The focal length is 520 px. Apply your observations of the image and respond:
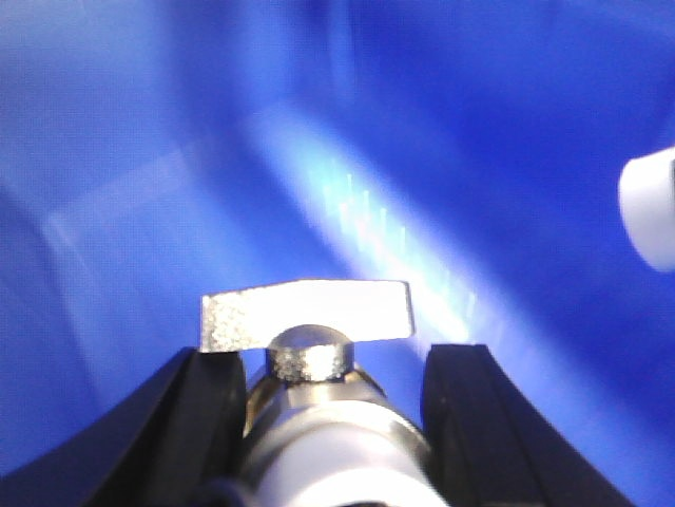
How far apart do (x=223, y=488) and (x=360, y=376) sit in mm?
46

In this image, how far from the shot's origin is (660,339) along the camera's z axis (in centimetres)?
28.5

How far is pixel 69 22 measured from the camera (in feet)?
1.003

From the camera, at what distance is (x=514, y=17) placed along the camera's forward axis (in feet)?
0.963

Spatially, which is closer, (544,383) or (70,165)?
(544,383)

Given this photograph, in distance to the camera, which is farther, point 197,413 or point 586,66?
point 586,66

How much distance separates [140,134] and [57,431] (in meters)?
0.218

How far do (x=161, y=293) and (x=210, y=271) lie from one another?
3.4 cm

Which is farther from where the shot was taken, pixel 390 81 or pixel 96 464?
pixel 390 81

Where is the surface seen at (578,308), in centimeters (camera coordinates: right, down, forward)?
(14.7, 4.6, 30.5)

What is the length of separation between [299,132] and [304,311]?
13.34 inches

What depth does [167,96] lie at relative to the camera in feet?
1.245

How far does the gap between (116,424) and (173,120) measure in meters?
0.344

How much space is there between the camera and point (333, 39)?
0.417 m

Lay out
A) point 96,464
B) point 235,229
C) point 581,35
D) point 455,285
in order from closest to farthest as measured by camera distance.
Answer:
point 96,464, point 581,35, point 455,285, point 235,229

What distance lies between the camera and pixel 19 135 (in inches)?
13.00

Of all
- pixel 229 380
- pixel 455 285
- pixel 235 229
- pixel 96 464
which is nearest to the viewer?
pixel 96 464

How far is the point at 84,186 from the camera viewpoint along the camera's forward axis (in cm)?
37.9

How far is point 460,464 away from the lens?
0.243 ft

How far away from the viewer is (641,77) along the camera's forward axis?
0.245m

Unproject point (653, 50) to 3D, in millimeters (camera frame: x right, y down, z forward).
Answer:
(147, -80, 234)

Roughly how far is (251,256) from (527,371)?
0.616ft

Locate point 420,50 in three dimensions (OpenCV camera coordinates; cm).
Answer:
(6.7, -12.7, 36.9)
